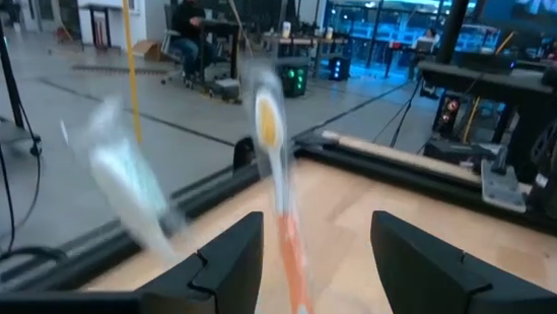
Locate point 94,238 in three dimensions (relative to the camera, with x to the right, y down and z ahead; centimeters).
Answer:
(-85.7, 38.0, 153.6)

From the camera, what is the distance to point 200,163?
2424 mm

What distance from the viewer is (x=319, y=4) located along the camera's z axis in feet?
16.601

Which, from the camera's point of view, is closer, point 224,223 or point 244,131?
point 224,223

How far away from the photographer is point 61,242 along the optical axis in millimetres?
1491

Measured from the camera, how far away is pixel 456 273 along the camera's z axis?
6.4 centimetres

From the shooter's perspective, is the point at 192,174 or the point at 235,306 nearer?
the point at 235,306

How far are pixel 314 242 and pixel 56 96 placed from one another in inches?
161.30

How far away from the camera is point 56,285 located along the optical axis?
24.1 cm

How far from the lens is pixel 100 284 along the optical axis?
0.262m

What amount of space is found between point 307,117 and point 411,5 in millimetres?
2657

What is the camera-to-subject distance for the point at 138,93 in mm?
4018

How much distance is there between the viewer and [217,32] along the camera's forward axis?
13.548 feet

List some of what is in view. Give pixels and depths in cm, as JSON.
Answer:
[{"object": "wrapped toothbrush", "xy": [282, 182], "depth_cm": 17.6}]

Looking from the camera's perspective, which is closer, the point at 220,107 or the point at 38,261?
the point at 38,261

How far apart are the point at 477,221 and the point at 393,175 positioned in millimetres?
125

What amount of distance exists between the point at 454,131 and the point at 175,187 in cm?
278.3

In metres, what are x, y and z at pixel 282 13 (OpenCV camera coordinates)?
(0.062, -2.008, 4.656)
